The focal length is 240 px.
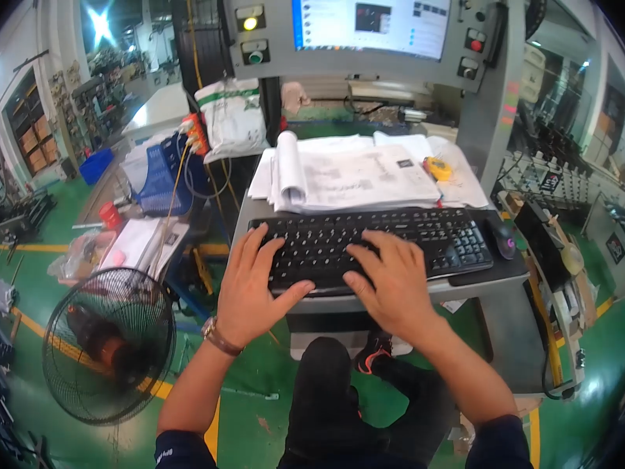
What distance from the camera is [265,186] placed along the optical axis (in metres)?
0.492

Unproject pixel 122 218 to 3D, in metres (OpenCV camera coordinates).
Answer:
(-0.847, -0.075, 0.829)

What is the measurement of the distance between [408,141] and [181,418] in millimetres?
834

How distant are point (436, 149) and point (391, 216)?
0.348m

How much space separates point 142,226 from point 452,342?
3.361ft

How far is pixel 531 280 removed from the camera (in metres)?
0.757

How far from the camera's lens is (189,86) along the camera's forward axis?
2.066ft

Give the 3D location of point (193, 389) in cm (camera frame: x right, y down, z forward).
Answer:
(-17.3, 22.8, 26.7)

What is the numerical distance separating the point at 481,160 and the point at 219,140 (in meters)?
0.772

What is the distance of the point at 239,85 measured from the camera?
64.1 cm

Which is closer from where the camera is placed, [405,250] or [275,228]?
[405,250]

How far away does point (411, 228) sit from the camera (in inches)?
15.76

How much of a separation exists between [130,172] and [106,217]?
0.713 ft

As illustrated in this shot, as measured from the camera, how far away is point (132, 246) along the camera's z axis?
0.716m

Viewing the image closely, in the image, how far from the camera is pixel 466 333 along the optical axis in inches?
45.88

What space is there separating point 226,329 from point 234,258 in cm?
10.4

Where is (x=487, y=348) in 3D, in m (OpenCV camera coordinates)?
(1.085, 0.696, 1.066)

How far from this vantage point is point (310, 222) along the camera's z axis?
0.414m

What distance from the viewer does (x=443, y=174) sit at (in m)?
0.511
